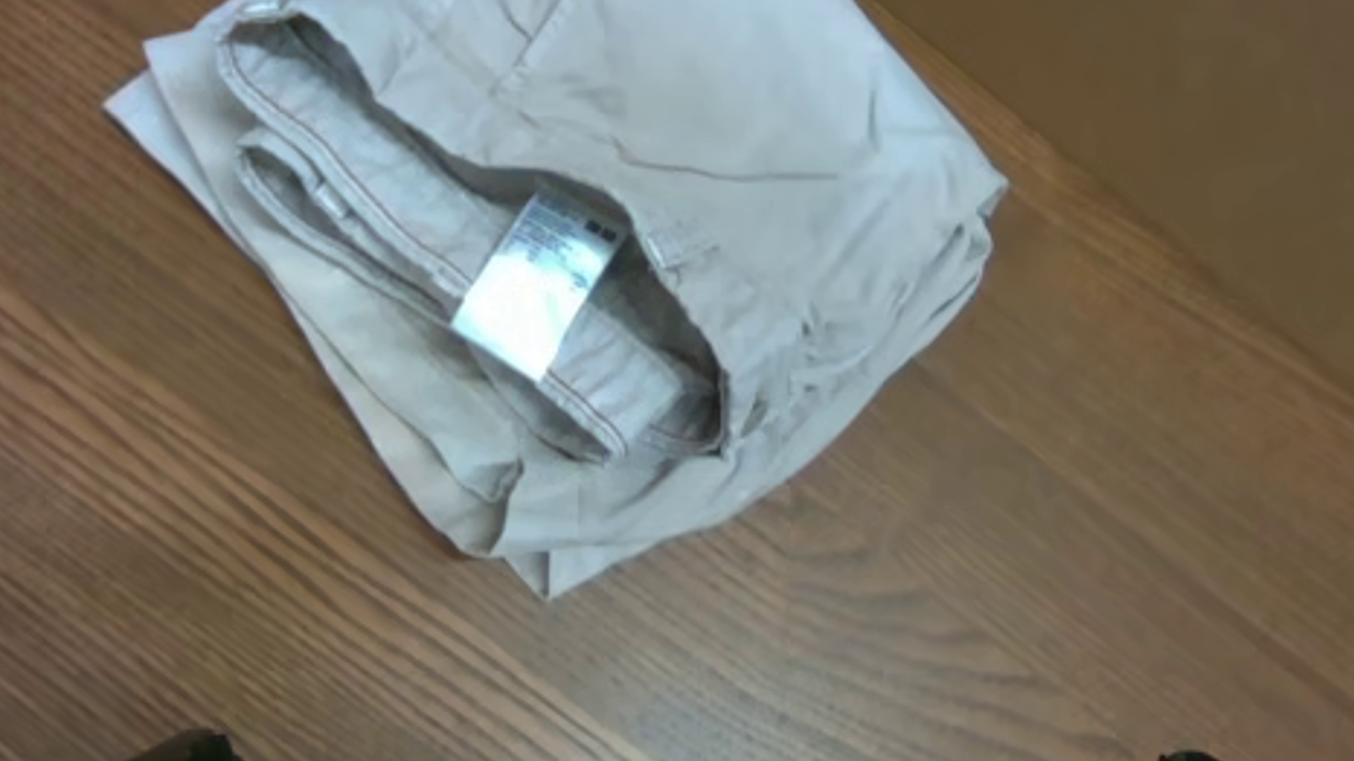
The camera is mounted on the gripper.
The overall length of the small white label located at 533,289 works out to 0.065 metres.
The real width of the small white label located at 533,289 is roughly 0.035 metres.
